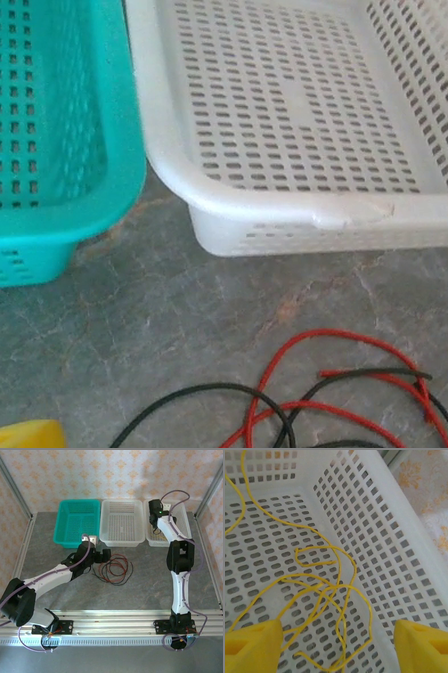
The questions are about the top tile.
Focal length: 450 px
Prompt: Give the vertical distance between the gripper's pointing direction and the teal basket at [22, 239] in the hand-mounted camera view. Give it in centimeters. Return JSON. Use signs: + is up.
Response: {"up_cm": 2.2}

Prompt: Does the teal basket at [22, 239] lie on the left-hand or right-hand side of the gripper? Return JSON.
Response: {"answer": "left"}

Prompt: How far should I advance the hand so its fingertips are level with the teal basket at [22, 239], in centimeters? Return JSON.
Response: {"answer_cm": 5.9}

